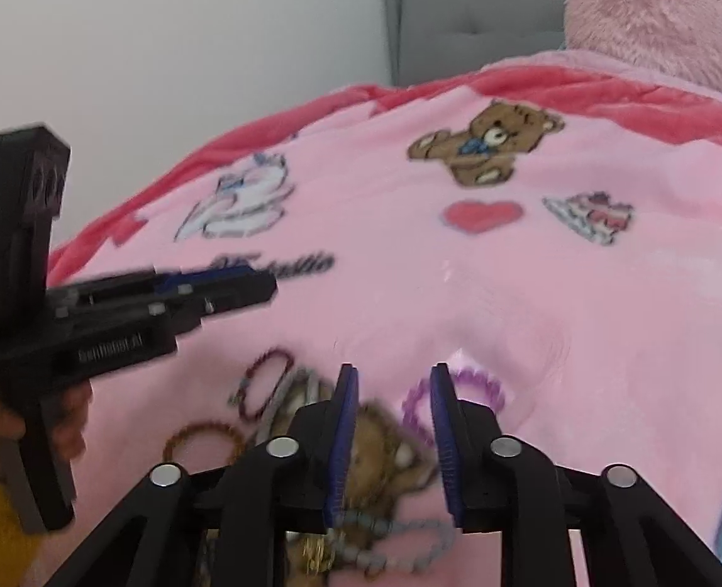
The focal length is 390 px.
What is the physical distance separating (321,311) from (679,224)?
0.366 meters

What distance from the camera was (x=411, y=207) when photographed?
1.368ft

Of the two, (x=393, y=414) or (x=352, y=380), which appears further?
(x=393, y=414)

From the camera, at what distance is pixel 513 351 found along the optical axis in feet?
0.817

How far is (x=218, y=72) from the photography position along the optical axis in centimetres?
80.1

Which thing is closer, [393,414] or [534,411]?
[534,411]

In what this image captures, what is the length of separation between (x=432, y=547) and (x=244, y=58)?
1.035 meters

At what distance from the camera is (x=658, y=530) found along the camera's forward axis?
0.148ft

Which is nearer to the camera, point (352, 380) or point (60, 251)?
point (352, 380)

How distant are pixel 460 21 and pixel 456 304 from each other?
892mm

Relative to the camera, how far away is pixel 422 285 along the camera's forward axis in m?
0.321

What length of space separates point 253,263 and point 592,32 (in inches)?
25.54

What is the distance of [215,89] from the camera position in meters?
0.816

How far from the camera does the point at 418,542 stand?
0.174m

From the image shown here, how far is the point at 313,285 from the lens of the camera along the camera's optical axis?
36.3cm

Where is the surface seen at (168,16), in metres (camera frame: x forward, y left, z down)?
(0.657, 0.476, -0.644)

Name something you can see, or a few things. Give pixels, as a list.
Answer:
- purple bracelet (478, 381)
- grey bead bracelet (401, 538)

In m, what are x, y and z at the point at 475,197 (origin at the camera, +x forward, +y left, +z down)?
(0.403, -0.124, -0.105)
